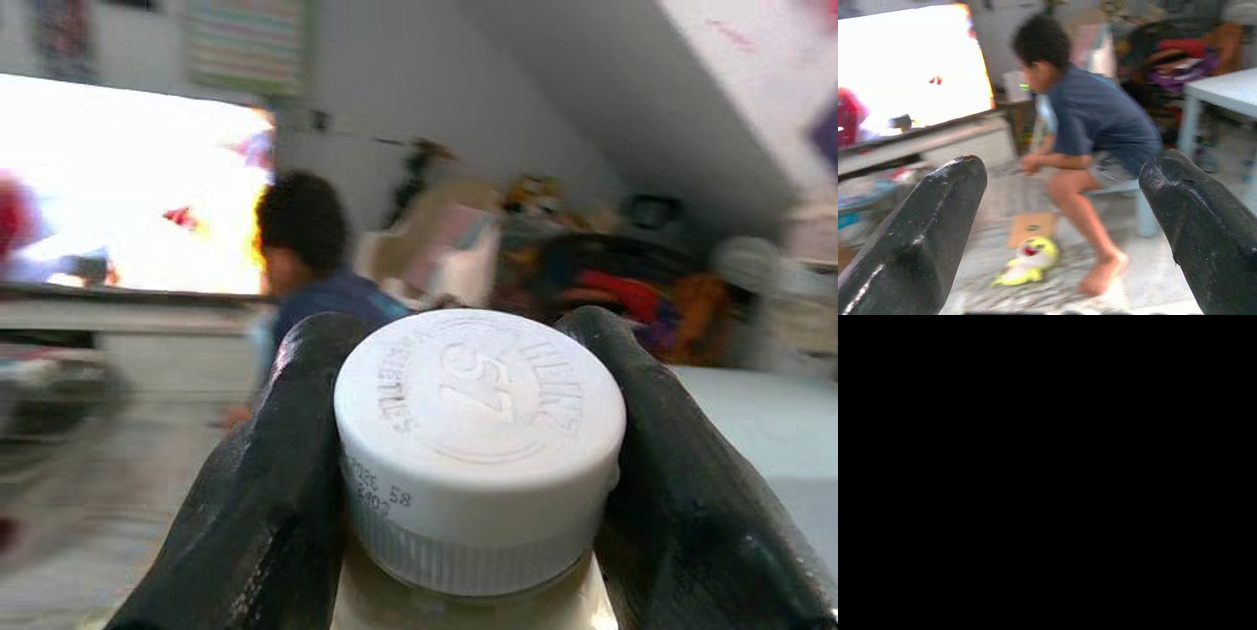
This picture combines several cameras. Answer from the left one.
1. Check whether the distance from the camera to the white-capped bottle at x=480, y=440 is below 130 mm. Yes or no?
Yes
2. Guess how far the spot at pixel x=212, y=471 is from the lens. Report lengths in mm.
60 mm
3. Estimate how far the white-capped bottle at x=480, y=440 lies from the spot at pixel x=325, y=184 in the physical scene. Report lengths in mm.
924 mm
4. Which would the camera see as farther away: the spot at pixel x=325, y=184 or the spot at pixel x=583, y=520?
The spot at pixel x=325, y=184
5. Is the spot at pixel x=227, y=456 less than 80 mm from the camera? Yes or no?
Yes
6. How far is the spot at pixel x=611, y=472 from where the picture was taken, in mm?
61 mm
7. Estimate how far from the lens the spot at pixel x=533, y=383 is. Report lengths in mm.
67 mm
